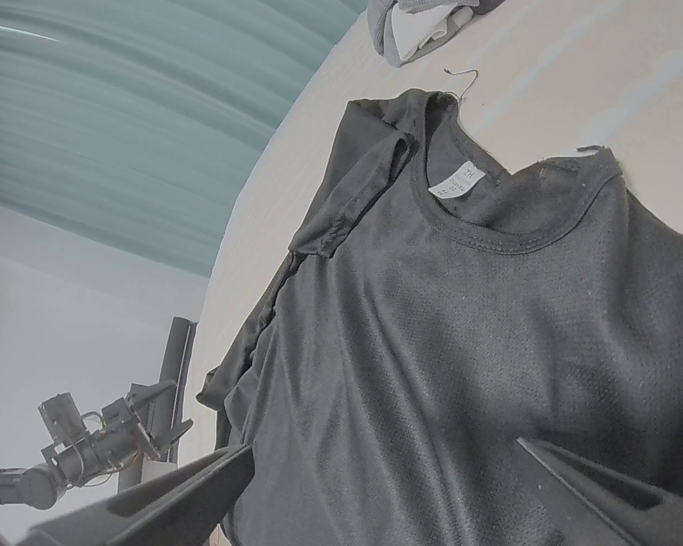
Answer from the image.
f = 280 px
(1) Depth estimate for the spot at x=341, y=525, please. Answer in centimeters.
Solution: 13.7 cm
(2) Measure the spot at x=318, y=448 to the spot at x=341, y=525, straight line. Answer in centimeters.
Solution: 5.6 cm
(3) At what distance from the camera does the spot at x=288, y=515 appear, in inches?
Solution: 7.5 in
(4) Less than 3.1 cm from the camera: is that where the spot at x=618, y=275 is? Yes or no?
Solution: no
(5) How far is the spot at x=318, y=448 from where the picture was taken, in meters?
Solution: 0.179 m
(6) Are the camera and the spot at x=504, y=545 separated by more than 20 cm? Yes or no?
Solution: no
